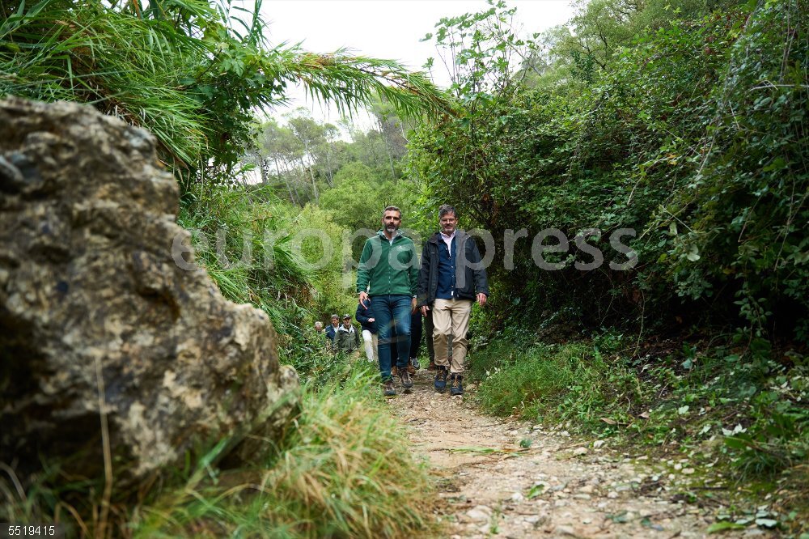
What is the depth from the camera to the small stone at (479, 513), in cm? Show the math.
Opposite edges: (466, 513), (492, 513)
Actual span parallel to the image plane ~ 13.3 cm
Span in pixels = 492 - 466 = 26 px
Focal length ~ 570 px
Distance from the camera = focal length * actual span / span in pixels = 570 * 13.3 / 26 = 291.6 cm
